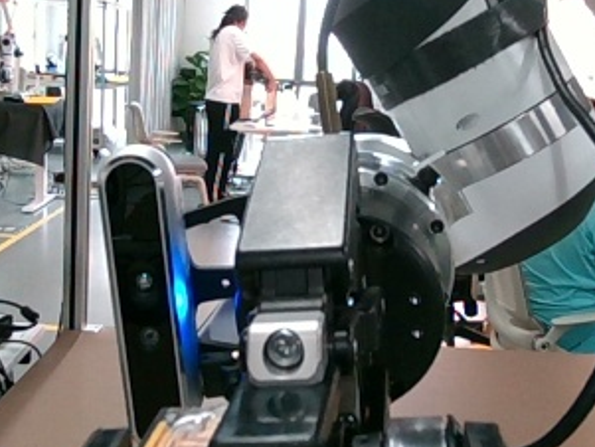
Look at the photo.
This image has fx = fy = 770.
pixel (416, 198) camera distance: 26.6 centimeters
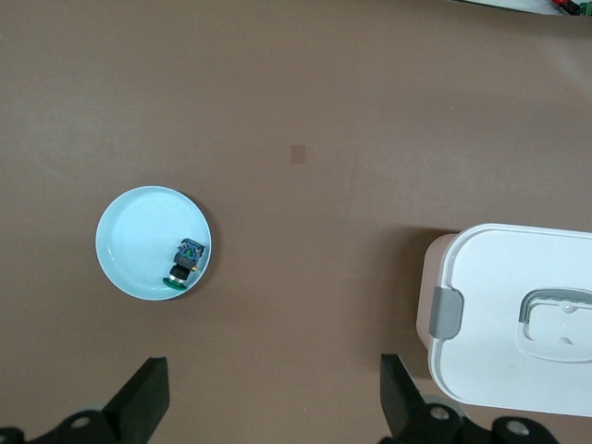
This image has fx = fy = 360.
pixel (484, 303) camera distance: 44.6 centimeters
